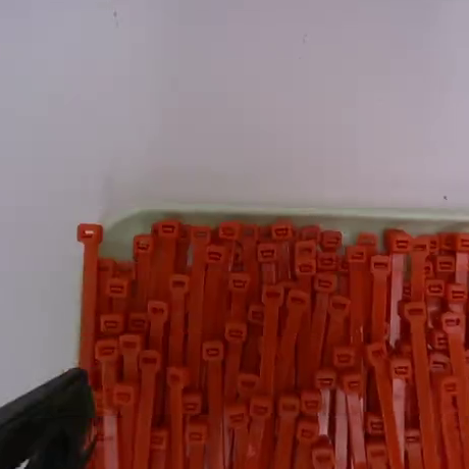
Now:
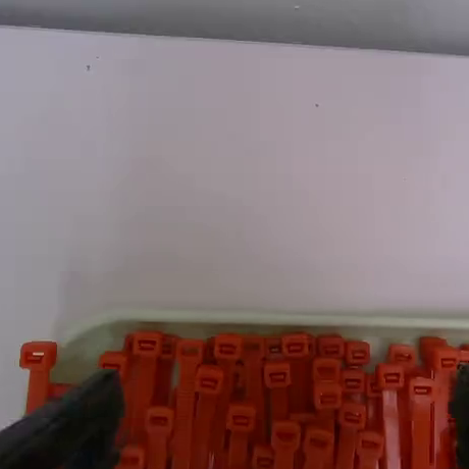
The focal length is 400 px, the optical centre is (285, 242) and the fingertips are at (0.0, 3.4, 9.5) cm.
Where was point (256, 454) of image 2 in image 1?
[251, 309]
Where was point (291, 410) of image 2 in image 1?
[279, 280]
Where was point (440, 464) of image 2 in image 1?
[394, 322]
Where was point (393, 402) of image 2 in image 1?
[357, 274]
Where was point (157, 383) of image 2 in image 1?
[176, 258]
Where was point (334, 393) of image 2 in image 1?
[310, 264]
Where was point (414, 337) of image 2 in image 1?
[379, 230]
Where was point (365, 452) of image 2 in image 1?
[335, 311]
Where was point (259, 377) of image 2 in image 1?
[254, 255]
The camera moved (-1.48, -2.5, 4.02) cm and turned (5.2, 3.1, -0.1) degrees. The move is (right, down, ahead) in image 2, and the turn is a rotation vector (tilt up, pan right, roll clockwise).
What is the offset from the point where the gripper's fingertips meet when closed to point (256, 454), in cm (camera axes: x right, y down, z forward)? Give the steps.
Same point in image 1: (251, 309)
Lens distortion: small
Without the rotation = (251, 309) rotated by (-5.2, -3.1, 0.1) degrees = (228, 347)
Parallax in y = 347 - 454 = -107 px
Pixels from centre = 347 - 242 = 105 px
Depth = (focal length * move down - pixels from centre * move ahead) / parallax = (400 * (-2.5) - 105 * 4.02) / (-107) = (-1000 - 422.1) / (-107) = -1422.1 / (-107) = 13.3 cm
Right of the camera = (x - centre x) * depth / focal length = (256 - 285) * 13.3 / 400 = -1.0 cm
Down from the camera = (y - centre y) * depth / focal length = (454 - 242) * 13.3 / 400 = 7.0 cm
Offset = (right, down, depth) - fingertips = (-1.0, 7.0, 13.3) - (0.0, 3.4, 9.5) = (-1.0, 3.6, 3.8) cm
Between the fingers? no
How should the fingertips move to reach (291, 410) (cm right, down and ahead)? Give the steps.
Same point in image 1: (279, 280)
Lens distortion: small
Without the rotation = (279, 280) rotated by (-5.2, -3.1, 0.1) degrees = (257, 317)
Parallax in y = 317 - 410 = -93 px
Pixels from centre = 317 - 242 = 75 px
Depth = (focal length * move down - pixels from centre * move ahead) / parallax = (400 * (-2.5) - 75 * 4.02) / (-93) = (-1000 - 301.5) / (-93) = -1301.5 / (-93) = 14.0 cm
Right of the camera = (x - centre x) * depth / focal length = (291 - 285) * 14.0 / 400 = 0.2 cm
Down from the camera = (y - centre y) * depth / focal length = (410 - 242) * 14.0 / 400 = 5.9 cm
Offset = (right, down, depth) - fingertips = (0.2, 5.9, 14.0) - (0.0, 3.4, 9.5) = (0.2, 2.5, 4.5) cm
Between the fingers? no
